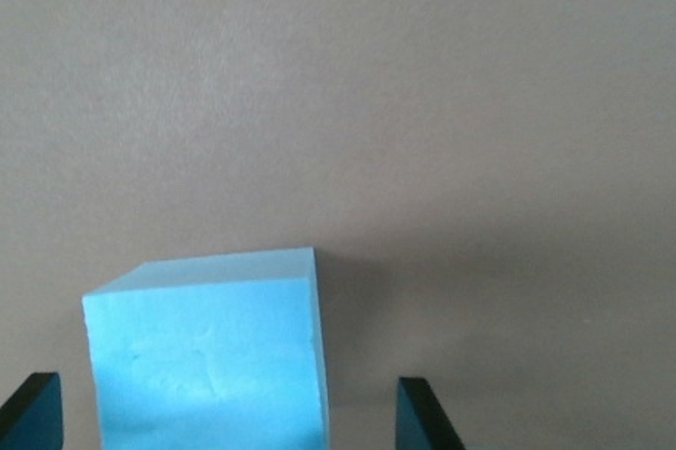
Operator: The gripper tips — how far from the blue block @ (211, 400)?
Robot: 18 millimetres
